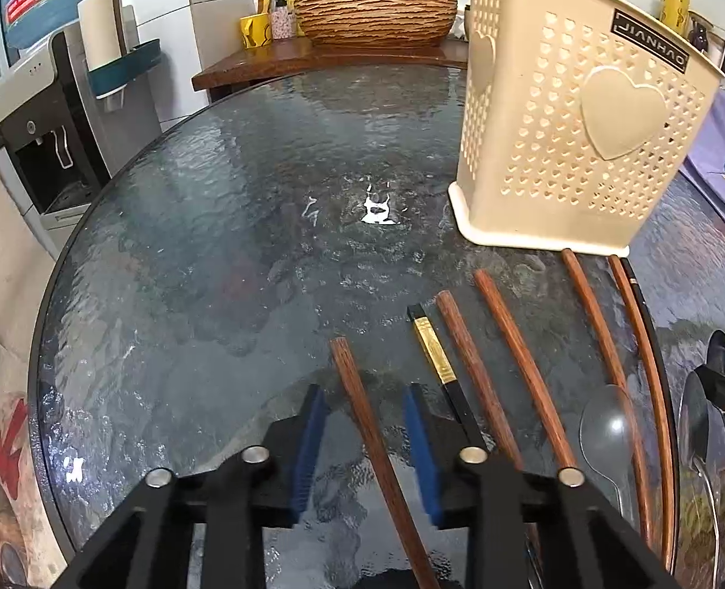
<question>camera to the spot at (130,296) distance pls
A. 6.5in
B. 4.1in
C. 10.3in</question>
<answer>A</answer>
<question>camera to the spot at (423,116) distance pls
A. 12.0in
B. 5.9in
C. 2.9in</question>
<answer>A</answer>
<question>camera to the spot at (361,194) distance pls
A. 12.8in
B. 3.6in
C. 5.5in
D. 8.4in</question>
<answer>D</answer>
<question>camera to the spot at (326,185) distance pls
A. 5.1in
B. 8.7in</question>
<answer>B</answer>
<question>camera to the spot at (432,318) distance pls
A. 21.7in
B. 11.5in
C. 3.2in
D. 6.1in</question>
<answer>D</answer>
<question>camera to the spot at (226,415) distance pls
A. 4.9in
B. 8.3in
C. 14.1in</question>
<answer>A</answer>
